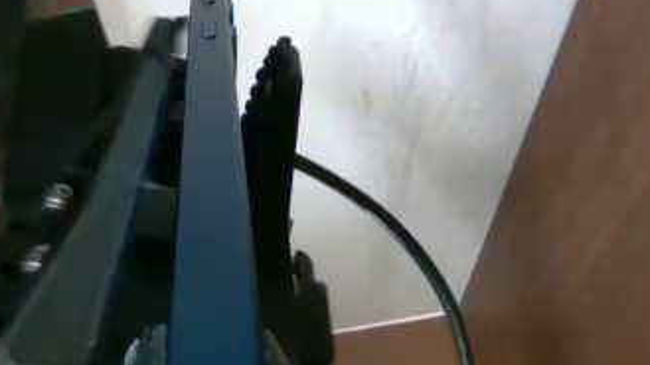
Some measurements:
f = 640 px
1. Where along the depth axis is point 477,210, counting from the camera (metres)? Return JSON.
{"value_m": 0.81}
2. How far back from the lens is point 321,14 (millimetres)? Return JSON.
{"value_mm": 508}
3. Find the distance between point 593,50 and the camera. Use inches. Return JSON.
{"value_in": 21}
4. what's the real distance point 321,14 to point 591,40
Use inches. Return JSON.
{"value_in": 9}
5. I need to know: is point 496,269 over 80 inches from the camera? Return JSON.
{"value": false}
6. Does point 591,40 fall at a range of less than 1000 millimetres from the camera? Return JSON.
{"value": true}
